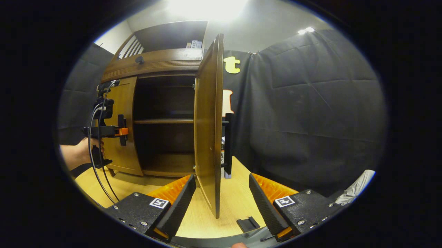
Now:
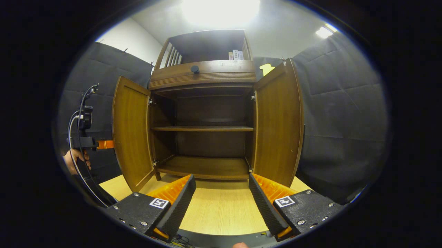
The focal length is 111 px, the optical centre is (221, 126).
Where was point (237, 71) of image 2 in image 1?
[181, 59]
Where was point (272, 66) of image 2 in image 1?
[236, 59]
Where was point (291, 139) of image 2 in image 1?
[210, 132]
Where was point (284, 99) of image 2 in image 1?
[208, 81]
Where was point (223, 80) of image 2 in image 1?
[164, 69]
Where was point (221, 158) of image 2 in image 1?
[171, 154]
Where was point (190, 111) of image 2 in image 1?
[140, 104]
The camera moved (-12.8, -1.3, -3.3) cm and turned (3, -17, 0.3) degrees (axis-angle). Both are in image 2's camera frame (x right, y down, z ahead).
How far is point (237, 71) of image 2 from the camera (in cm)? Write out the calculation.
Match in image 1: (181, 59)
Lens distortion: too large to triangulate
Depth by eye ≈ 44.4 cm
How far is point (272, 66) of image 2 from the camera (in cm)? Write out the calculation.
Match in image 1: (236, 59)
Lens distortion: too large to triangulate
Depth by eye ≈ 104.1 cm
